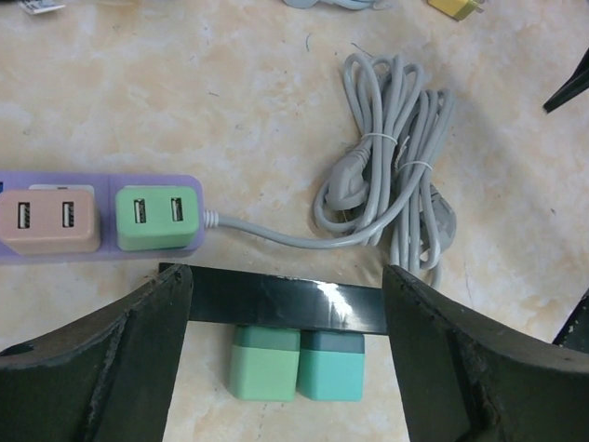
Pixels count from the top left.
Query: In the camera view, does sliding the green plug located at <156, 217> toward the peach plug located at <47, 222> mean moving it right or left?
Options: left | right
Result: left
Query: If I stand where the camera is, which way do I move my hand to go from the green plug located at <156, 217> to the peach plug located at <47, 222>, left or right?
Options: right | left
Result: left
